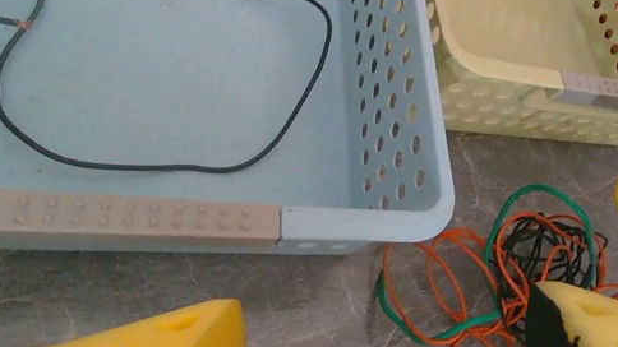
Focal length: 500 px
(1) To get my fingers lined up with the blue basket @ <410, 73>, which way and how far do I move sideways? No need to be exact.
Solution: Right by 1 cm.
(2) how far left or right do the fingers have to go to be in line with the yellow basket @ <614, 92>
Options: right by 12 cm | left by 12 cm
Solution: right by 12 cm
